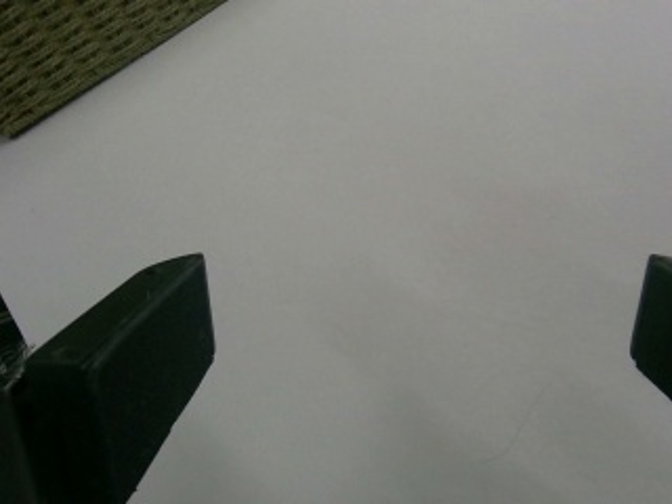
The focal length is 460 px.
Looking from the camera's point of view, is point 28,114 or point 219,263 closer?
point 219,263

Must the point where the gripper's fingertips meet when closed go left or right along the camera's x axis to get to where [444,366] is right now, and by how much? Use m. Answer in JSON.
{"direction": "right", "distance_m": 0.027}

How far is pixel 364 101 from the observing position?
30.0 cm

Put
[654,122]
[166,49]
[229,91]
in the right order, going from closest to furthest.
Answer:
1. [654,122]
2. [229,91]
3. [166,49]

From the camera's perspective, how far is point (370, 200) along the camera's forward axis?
0.825 ft

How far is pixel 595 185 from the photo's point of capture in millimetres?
219

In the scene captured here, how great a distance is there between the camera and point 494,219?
0.224 metres

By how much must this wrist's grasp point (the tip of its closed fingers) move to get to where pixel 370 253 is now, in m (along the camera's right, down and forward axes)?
(-0.001, -0.006, 0.121)

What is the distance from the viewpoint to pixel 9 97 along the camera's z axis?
1.188 feet

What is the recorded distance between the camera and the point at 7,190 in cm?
34.1

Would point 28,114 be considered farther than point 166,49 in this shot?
No

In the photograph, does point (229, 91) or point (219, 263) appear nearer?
point (219, 263)

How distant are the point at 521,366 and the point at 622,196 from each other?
103 mm

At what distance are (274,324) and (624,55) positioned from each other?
0.262 meters

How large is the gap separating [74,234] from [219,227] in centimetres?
9.9

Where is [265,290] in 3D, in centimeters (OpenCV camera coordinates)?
(-3.5, 2.0, 23.6)

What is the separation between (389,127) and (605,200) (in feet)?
0.429

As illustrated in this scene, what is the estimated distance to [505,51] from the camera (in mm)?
294

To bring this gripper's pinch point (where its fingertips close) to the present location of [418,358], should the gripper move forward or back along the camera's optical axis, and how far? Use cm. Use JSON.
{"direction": "forward", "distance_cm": 8.4}

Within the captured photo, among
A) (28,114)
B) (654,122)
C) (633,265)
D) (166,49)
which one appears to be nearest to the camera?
(633,265)

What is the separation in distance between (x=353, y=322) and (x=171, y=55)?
307mm

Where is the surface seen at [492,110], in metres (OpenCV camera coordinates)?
(0.094, -0.085, 0.266)

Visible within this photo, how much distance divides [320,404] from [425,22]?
0.286 meters

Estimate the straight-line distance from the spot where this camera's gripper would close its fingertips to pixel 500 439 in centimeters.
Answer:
9.7

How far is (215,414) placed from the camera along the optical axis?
0.206 m

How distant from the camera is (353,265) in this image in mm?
231

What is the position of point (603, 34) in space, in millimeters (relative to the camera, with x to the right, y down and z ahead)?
(173, -141, 279)
